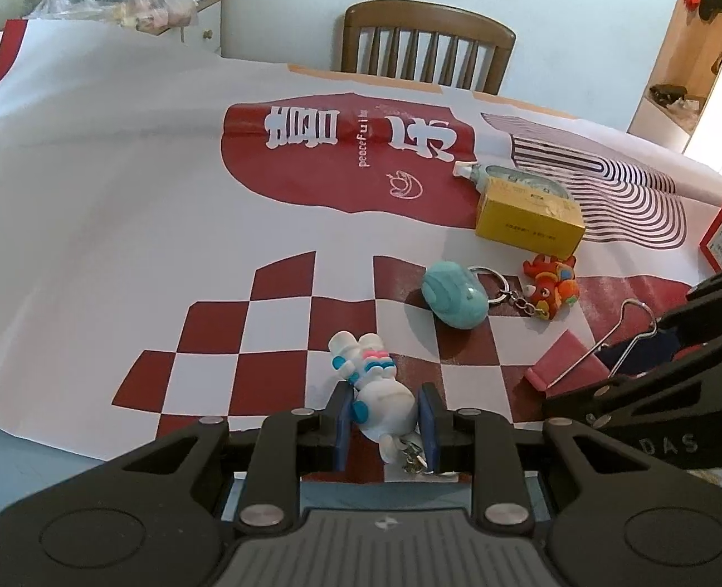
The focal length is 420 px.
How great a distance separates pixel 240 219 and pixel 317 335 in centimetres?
10.4

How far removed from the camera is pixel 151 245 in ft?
0.76

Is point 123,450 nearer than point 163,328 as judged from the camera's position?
Yes

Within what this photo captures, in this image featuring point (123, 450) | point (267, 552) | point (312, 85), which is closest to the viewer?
point (267, 552)

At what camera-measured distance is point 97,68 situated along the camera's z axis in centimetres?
41.0

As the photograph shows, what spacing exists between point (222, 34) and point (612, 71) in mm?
1142

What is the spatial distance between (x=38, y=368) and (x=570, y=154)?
0.45 m

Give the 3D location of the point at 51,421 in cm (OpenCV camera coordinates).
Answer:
(-14.7, 6.0, 15.0)

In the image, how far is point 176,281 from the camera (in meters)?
0.22

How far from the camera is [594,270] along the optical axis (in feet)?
0.86

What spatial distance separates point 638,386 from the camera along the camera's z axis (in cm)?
11.4

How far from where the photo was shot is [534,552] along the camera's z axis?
0.161 feet

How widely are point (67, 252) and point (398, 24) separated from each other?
963 mm

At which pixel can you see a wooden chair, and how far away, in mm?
(429, 47), 967 mm

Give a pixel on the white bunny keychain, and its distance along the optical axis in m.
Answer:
(376,389), 0.141 m

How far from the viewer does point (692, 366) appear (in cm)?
9.7

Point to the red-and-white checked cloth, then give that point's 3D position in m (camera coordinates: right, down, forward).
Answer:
[111, 189], at (-0.186, -0.077, 0.264)

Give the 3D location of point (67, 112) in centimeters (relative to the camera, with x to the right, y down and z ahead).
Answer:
(-33.0, -19.9, 34.8)

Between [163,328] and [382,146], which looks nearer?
[163,328]

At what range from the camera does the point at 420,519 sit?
5.9cm
